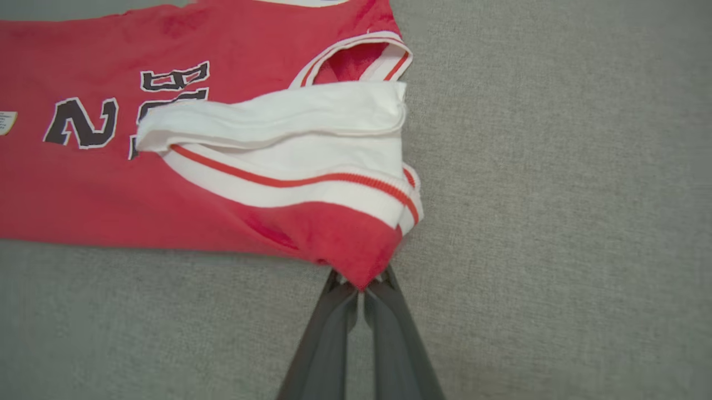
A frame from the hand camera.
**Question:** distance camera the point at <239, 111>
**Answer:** I'd estimate 13.1 cm.

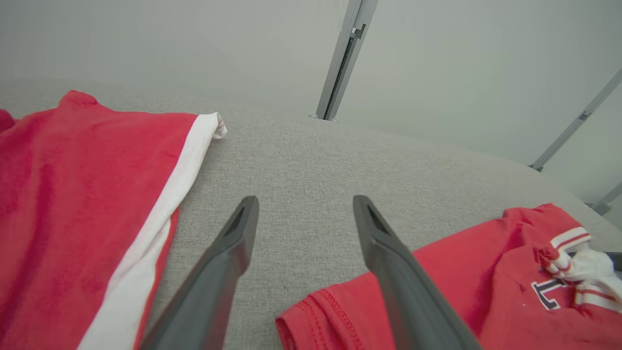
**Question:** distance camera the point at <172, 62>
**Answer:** I'd estimate 61.2 cm.

